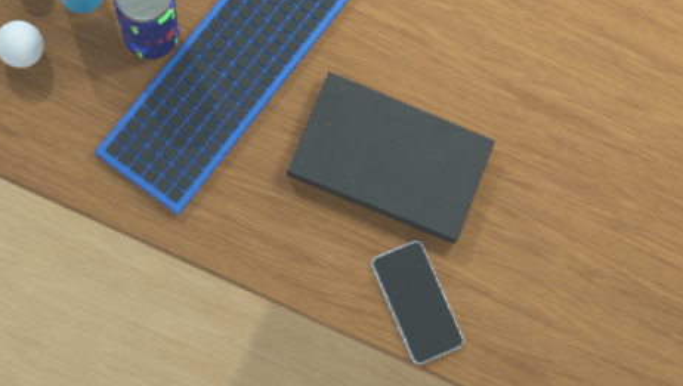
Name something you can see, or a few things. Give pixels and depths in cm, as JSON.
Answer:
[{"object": "phone", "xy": [417, 302], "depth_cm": 140.9}, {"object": "box", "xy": [391, 157], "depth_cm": 142.5}]

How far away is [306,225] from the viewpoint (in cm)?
142.4

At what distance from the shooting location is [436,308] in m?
1.41

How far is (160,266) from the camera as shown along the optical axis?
7.190 ft

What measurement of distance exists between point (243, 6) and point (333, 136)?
0.21 m

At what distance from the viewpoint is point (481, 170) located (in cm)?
143.4

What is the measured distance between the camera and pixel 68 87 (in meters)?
1.43

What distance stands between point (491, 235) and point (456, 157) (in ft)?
0.37

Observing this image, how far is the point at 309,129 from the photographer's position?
1.42 m

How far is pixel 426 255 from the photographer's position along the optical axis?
142.4 centimetres

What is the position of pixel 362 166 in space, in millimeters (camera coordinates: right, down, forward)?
(28, -34, 1419)

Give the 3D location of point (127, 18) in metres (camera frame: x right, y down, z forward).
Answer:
(-0.250, -0.204, 1.326)

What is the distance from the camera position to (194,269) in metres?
2.20
